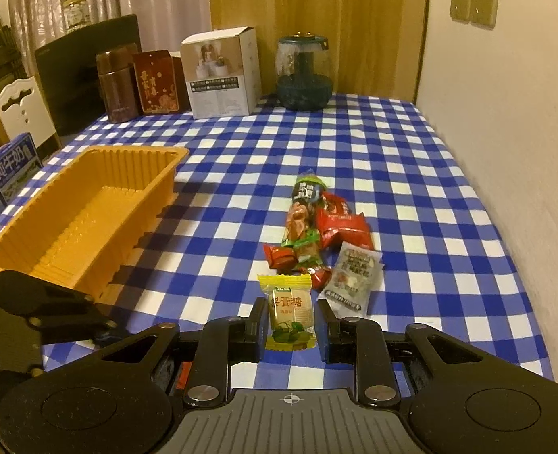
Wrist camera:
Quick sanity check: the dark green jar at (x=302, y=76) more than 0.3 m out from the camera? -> yes
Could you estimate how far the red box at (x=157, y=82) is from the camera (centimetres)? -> 60.3 cm
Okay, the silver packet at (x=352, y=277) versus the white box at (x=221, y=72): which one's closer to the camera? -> the silver packet
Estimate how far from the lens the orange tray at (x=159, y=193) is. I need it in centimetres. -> 35.5 cm
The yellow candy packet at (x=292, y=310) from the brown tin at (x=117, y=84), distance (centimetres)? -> 72.1 cm
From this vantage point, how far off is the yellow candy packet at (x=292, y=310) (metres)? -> 0.137 m
